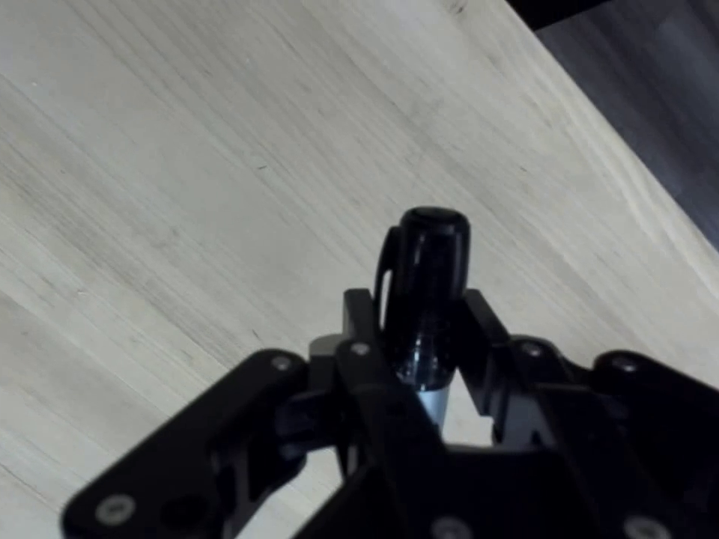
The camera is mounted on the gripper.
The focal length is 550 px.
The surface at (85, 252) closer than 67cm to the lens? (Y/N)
Y

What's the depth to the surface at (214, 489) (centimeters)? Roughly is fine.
9cm

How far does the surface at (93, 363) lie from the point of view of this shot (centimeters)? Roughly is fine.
28cm

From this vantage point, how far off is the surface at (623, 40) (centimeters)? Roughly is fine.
117cm

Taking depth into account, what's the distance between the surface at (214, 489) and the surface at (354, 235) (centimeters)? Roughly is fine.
21cm

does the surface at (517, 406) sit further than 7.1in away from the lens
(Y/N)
N

